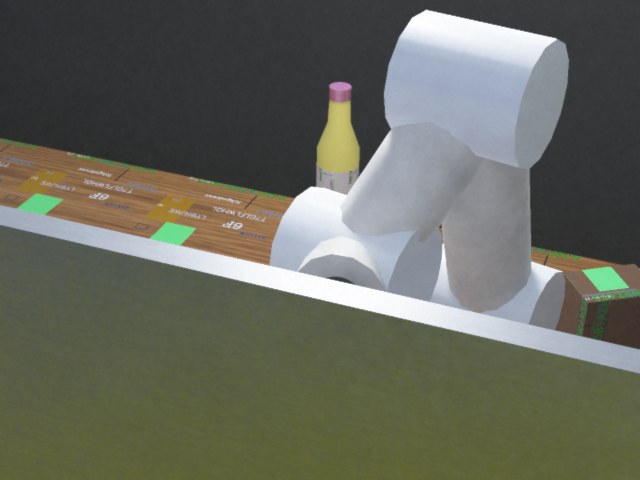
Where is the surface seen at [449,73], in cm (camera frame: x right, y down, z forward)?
(10.3, -13.3, 85.3)

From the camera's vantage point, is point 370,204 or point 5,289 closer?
point 5,289

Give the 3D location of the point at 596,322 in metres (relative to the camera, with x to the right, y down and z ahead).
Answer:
(0.303, 0.090, 1.172)

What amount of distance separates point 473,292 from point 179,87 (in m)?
1.160

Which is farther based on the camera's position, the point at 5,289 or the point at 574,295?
the point at 574,295

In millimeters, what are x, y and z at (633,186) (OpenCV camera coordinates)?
(533, -91, 1820)

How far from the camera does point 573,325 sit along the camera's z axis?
119.5 cm

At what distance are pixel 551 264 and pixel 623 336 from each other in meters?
0.324

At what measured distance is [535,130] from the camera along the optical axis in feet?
2.873

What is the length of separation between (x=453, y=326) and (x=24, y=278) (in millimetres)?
268

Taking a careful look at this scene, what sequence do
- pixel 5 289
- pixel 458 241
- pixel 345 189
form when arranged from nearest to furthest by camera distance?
pixel 5 289
pixel 458 241
pixel 345 189

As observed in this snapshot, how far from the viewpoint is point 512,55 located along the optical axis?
0.838 meters

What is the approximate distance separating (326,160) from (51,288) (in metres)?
0.863

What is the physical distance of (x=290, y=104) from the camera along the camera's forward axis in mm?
1988

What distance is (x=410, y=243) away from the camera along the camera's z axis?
2.974 ft

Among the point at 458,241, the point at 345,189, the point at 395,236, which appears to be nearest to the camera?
the point at 395,236

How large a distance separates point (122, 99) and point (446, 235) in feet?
4.128

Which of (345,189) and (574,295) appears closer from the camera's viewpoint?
(574,295)

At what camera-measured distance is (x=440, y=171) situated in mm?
886

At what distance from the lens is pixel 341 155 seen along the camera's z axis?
1474 mm

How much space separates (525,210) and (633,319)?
0.287 meters

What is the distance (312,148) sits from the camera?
2017 millimetres

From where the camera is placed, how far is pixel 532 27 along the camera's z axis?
5.746ft
